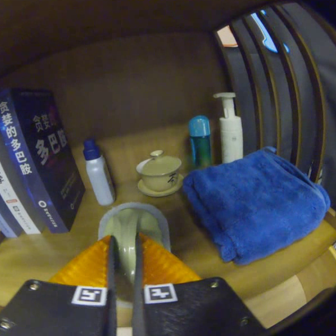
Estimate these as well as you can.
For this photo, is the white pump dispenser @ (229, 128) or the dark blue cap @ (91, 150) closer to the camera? dark blue cap
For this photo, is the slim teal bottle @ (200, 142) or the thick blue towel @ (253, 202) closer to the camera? thick blue towel
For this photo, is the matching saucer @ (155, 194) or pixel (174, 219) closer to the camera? pixel (174, 219)
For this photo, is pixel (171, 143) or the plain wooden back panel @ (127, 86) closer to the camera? plain wooden back panel @ (127, 86)
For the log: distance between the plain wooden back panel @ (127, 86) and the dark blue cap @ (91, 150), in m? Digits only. 0.167
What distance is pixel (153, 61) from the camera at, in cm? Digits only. 31.3
